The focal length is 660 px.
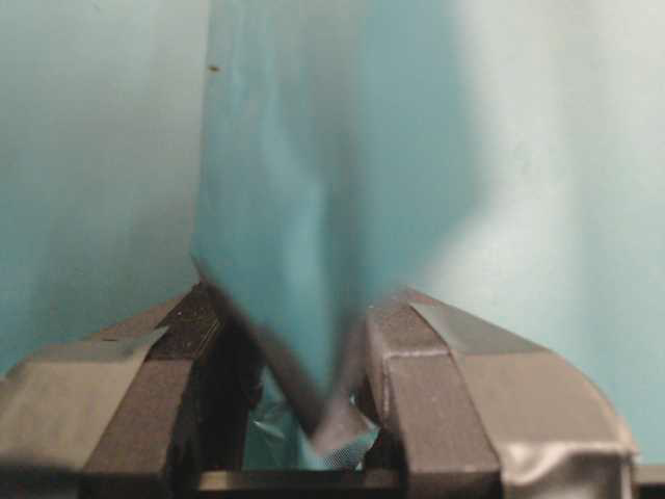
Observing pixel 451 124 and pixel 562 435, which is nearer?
pixel 562 435

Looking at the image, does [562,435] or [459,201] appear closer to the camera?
[562,435]

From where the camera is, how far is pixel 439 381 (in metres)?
0.083

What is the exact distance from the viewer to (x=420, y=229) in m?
0.166

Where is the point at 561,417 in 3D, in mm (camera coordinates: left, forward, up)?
(-27, 75, -20)

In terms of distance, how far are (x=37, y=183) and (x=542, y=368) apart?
12.6cm

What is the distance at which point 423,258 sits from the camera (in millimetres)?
163

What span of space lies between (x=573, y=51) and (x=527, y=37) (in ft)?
0.045

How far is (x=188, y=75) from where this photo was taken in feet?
0.587

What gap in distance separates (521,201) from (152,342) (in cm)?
10.7

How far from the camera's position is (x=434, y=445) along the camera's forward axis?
0.073 m

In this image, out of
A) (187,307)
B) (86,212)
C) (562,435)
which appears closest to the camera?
(562,435)

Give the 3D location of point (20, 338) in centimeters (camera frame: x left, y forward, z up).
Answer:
(6.5, 14.3, -2.0)

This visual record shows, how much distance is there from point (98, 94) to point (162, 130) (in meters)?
0.021

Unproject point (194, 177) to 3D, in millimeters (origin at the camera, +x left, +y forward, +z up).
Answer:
(33, 173, 18)

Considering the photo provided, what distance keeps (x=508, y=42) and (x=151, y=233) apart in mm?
115

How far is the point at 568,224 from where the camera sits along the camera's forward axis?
0.167 metres

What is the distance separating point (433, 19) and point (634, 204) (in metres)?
0.077

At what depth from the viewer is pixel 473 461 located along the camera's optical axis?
0.070 metres

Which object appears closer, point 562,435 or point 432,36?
point 562,435

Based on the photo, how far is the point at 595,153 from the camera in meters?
0.177

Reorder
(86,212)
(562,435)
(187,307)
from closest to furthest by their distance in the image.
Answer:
1. (562,435)
2. (187,307)
3. (86,212)

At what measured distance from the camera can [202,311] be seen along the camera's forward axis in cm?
11.7
